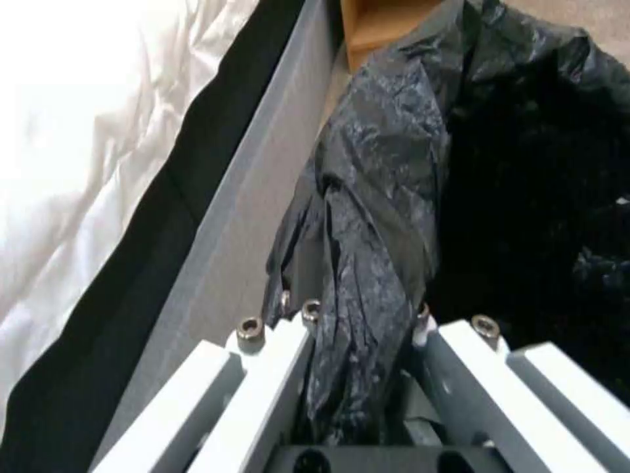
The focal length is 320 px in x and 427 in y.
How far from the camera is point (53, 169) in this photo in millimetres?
241

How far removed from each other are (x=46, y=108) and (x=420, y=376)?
0.288m

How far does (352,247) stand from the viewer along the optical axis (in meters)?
0.098

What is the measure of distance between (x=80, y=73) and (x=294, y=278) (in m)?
0.256

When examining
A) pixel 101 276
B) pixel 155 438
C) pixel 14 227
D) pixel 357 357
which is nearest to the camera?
pixel 155 438

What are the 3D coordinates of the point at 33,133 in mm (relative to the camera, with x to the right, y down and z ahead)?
(-201, -55, 228)

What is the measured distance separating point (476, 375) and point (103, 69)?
327mm

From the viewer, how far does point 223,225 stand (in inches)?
19.55

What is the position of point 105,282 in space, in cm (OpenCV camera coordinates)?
(-22.1, 3.7, 34.0)

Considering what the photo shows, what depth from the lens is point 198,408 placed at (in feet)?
0.233

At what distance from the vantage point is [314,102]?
0.863m

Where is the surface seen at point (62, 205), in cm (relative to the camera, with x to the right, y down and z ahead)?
(-19.7, -1.8, 25.0)

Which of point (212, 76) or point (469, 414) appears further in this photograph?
point (212, 76)

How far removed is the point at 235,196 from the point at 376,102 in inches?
17.19

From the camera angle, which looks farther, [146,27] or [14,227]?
[146,27]

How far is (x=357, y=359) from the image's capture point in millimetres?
87

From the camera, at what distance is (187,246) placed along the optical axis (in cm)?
46.4

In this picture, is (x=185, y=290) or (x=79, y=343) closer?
(x=79, y=343)

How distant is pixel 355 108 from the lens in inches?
4.69

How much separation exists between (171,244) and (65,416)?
183 millimetres

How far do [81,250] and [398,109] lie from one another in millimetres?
281

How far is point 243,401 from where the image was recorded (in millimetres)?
71

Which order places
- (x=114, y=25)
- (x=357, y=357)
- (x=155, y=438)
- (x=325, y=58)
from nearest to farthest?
(x=155, y=438), (x=357, y=357), (x=114, y=25), (x=325, y=58)
